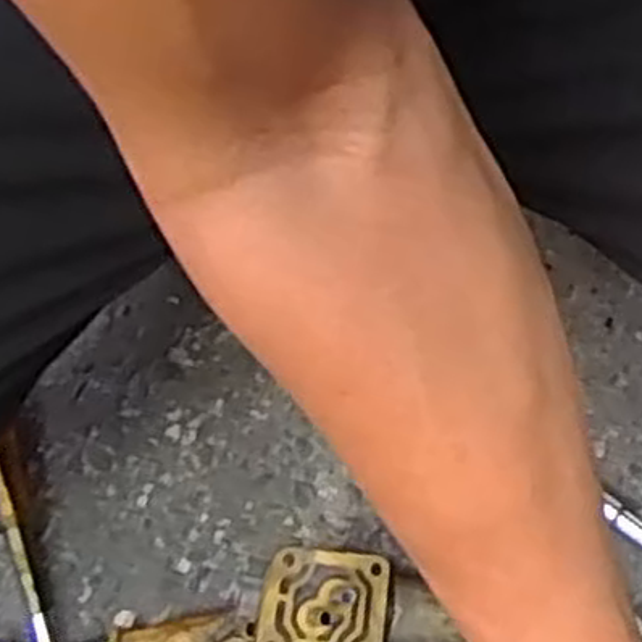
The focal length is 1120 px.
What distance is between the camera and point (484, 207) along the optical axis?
0.317m

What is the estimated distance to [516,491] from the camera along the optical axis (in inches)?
12.87

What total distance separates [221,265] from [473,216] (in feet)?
0.236

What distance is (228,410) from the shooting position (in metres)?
0.682

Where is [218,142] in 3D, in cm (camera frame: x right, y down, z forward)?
(-2.6, -4.6, 28.7)

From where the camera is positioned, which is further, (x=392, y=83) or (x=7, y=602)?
(x=7, y=602)

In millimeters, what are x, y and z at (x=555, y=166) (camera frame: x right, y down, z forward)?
(85, -56, 395)

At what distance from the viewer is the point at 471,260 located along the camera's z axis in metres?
0.314

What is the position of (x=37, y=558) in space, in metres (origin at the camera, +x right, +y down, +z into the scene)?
(-0.162, 0.137, 0.673)

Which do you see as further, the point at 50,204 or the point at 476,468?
the point at 50,204

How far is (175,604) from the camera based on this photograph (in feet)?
2.173

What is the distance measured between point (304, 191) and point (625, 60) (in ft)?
0.494

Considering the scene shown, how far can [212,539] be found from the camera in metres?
0.666

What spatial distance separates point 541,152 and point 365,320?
12.7cm

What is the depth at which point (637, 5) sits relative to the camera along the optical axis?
1.241 feet

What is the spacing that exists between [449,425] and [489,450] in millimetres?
16

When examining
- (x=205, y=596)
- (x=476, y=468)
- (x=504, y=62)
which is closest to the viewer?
(x=476, y=468)

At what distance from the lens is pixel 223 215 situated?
298 mm

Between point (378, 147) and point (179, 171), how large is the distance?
2.08 inches

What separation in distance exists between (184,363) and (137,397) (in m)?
0.034

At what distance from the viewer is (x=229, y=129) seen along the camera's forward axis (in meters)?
0.286

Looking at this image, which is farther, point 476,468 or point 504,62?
point 504,62

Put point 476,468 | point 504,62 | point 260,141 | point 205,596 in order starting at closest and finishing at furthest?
point 260,141, point 476,468, point 504,62, point 205,596
